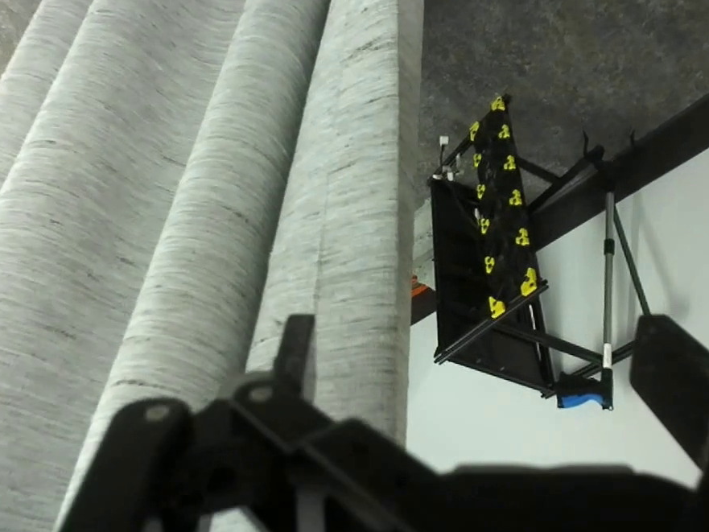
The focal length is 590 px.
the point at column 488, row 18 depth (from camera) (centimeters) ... 149.1
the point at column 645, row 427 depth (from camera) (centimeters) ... 121.3
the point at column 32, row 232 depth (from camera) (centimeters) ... 33.1
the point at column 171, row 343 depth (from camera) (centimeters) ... 25.1
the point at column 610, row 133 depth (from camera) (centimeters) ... 175.6
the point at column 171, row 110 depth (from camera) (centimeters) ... 45.6
